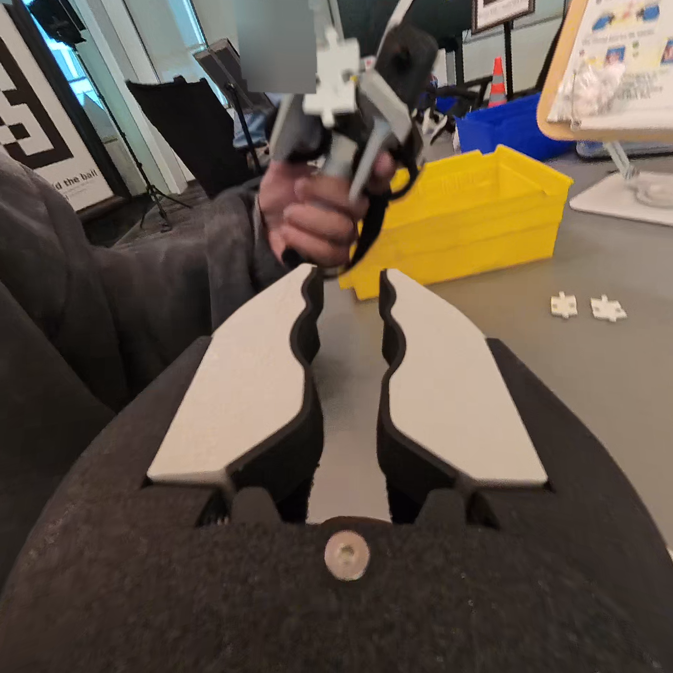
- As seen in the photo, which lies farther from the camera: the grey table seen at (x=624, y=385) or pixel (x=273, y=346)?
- the grey table seen at (x=624, y=385)
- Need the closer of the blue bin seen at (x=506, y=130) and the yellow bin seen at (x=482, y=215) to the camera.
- the yellow bin
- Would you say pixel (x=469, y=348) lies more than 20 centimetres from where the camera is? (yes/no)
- no
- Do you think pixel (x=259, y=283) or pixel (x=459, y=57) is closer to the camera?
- pixel (x=259, y=283)
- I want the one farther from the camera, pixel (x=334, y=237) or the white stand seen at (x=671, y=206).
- the white stand seen at (x=671, y=206)
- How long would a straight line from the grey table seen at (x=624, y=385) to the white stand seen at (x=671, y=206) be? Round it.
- 36 centimetres
